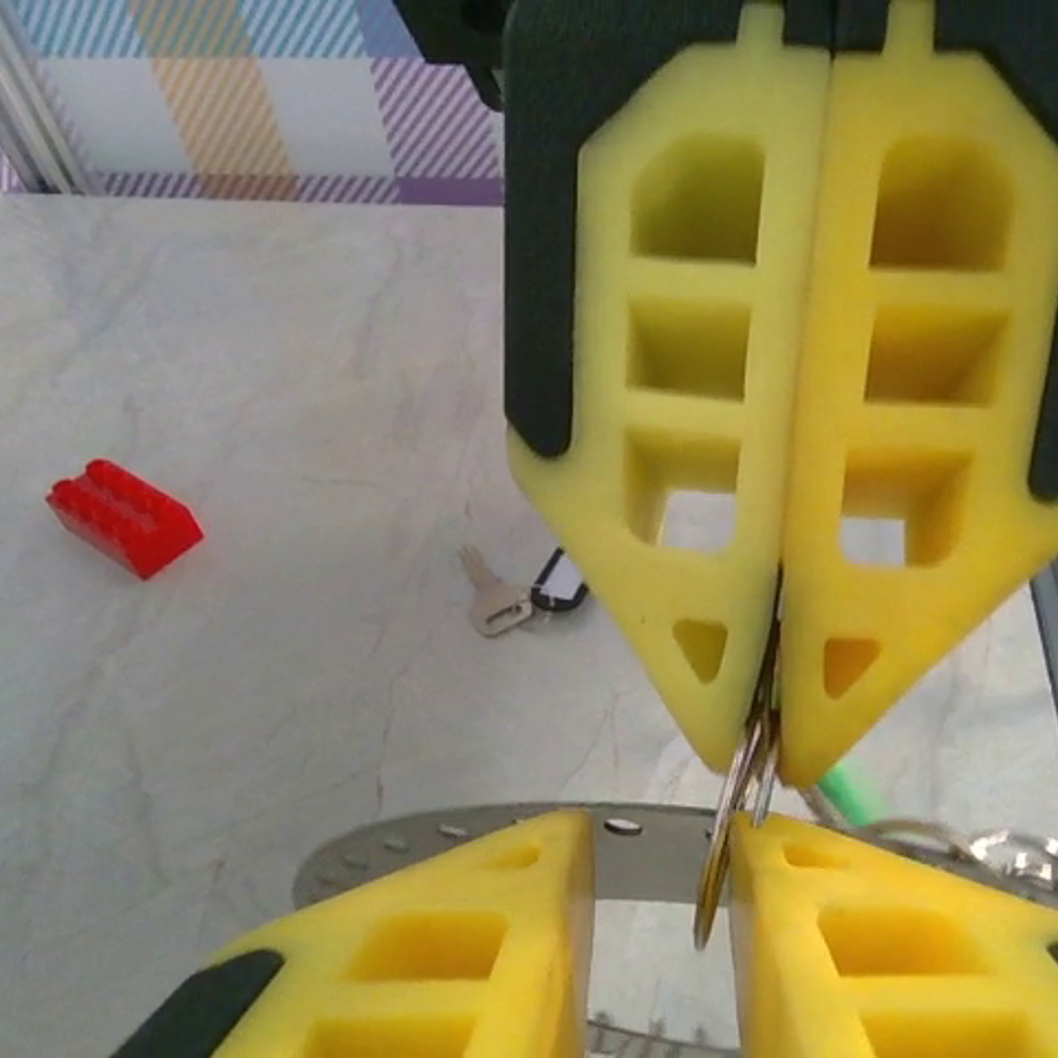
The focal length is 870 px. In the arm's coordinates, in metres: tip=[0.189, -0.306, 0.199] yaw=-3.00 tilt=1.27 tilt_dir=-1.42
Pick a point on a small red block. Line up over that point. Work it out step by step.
Small red block: pixel (128, 519)
Spot straight below the gripper: below the image
Gap right in the image ≈ -0.233 m
Gap up in the image ≈ 0.230 m
Image right, in the arm's axes = (cos(yaw), sin(yaw)) = (cos(-3.00), sin(-3.00)) = (-0.990, -0.141)
Image up, in the arm's axes = (-sin(yaw), cos(yaw)) = (0.141, -0.990)
Move = gap right × image right + gap up × image up = -0.233 × (-0.990, -0.141) + 0.230 × (0.141, -0.990) = (0.263, -0.195) m
Target = tip + move = (0.189, -0.306) + (0.263, -0.195) = (0.452, -0.501) m
Distance to move = √(0.263² + (-0.195)²) = 0.327 m
Lined up before moving (within 0.02 m)? 0.327 ≥ 0.02, so no
